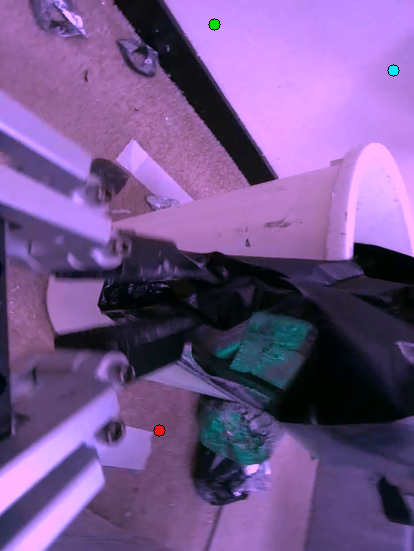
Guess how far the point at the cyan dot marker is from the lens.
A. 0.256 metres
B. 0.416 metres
B
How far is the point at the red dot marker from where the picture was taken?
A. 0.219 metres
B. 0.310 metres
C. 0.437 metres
C
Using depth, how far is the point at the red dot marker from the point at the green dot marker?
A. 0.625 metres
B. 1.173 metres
A
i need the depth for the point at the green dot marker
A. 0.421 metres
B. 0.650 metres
A
